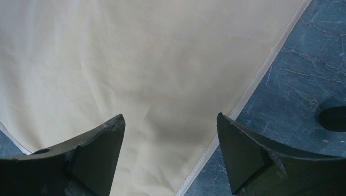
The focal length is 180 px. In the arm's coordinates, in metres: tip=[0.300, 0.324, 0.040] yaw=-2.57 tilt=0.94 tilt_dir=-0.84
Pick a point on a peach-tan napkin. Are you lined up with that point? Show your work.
Peach-tan napkin: at (142, 61)
Spot straight below the gripper: (176, 116)
Gap right in the image ≈ -0.036 m
Gap up in the image ≈ 0.058 m
Image right, in the arm's axes = (cos(yaw), sin(yaw)) = (cos(-2.57), sin(-2.57)) = (-0.841, -0.541)
Image up, in the arm's axes = (-sin(yaw), cos(yaw)) = (0.541, -0.841)
Move = gap right × image right + gap up × image up = -0.036 × (-0.841, -0.541) + 0.058 × (0.541, -0.841) = (0.062, -0.029) m
Target = tip + move = (0.300, 0.324) + (0.062, -0.029) = (0.362, 0.295) m
Distance to move = √(0.062² + (-0.029)²) = 0.068 m
Lined up (within 0.02 m)? 0.068 ≥ 0.02, so no
